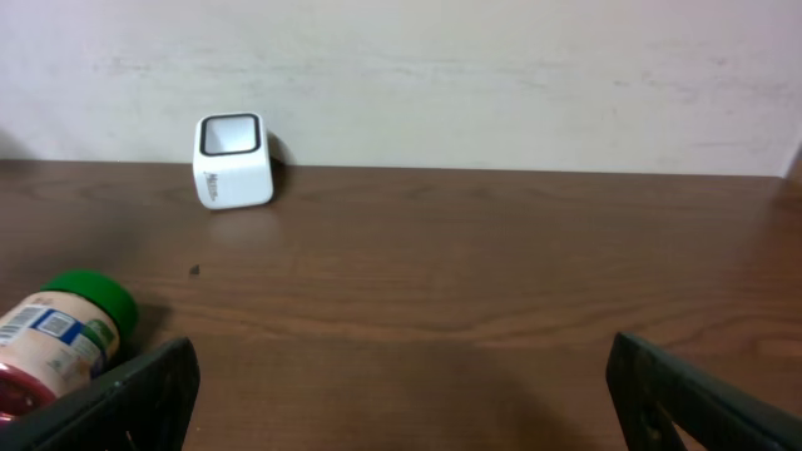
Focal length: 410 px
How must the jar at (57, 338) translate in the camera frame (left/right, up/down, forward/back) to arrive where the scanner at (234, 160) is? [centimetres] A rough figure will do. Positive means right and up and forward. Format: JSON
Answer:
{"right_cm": 1, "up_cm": 14, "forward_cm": 23}
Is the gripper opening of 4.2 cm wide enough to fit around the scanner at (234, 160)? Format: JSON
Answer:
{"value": false}
